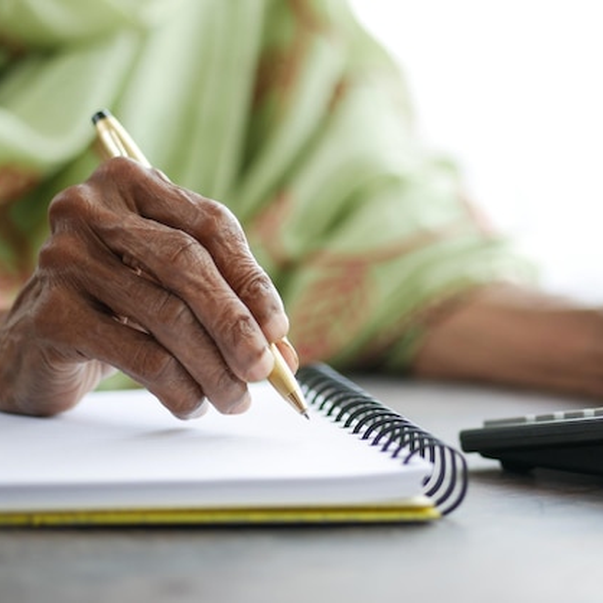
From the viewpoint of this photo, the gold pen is 0.580 m away.
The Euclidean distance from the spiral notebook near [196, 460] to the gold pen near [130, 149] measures 0.141 m.
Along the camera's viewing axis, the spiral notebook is 0.482 m out.
